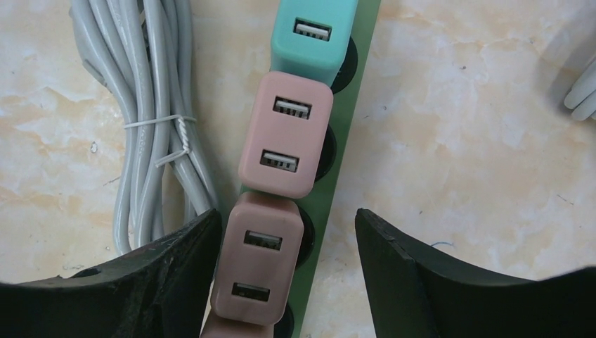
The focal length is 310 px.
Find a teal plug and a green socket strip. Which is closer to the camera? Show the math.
Teal plug: pixel (313, 21), depth: about 10.0 cm
Green socket strip: pixel (315, 203), depth: about 14.8 cm
Comparison: 10.0 < 14.8
Closer to the camera: teal plug
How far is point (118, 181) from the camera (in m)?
0.172
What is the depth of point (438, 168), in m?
0.184
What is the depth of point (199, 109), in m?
0.174
